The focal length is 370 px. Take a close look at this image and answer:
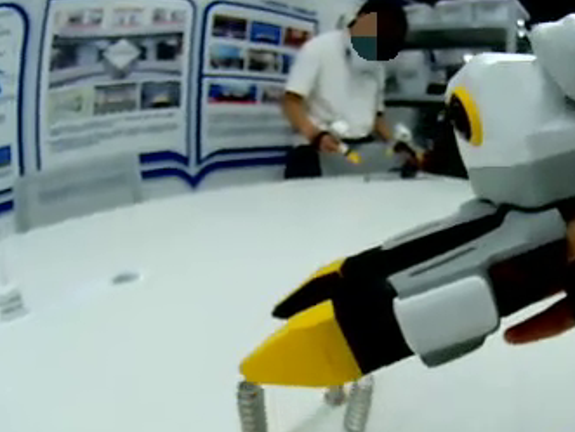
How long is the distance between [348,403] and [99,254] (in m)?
0.537

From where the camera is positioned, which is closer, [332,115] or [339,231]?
[339,231]

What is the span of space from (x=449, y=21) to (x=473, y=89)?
8.778 feet

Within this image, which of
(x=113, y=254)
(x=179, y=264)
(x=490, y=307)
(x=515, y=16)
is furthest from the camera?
(x=515, y=16)

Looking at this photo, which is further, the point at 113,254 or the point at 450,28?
the point at 450,28

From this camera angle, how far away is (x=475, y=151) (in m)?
0.144

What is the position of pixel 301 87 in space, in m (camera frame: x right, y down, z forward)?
(0.042, -0.547, 1.499)

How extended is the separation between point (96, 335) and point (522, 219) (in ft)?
1.250

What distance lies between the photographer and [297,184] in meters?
1.289

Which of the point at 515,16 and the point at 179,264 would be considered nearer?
the point at 179,264

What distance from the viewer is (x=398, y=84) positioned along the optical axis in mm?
2722

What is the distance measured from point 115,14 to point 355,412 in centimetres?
234.4

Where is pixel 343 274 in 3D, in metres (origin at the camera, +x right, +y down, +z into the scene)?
(0.028, 0.030, 0.185)

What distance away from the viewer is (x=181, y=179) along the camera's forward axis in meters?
2.342

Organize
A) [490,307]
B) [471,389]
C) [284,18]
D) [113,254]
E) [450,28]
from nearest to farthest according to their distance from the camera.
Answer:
[490,307]
[471,389]
[113,254]
[450,28]
[284,18]

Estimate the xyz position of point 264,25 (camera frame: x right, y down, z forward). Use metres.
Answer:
(-0.214, -1.393, 2.425)

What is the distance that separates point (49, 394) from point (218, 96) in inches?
92.01

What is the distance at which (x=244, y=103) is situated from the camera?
2.497 metres

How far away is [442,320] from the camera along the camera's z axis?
0.108 metres

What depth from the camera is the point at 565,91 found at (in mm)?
99

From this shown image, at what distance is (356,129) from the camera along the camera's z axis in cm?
159.3

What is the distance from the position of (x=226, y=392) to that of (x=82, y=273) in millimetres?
380

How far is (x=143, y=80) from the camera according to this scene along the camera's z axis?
2021 millimetres
